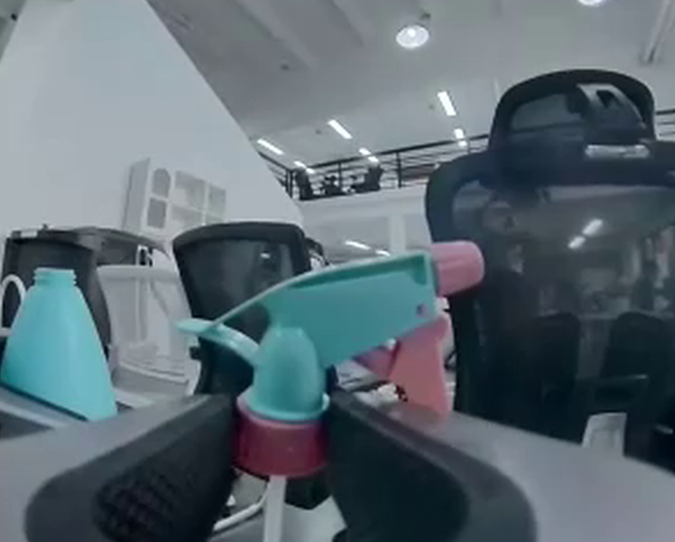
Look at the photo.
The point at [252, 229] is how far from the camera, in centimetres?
67.4cm.
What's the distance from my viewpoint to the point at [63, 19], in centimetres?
122.4cm.
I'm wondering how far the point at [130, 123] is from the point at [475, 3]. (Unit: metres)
5.034m.
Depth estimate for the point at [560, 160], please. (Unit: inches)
16.9in.
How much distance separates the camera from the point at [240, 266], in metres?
0.738m.
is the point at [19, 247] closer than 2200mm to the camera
Yes.
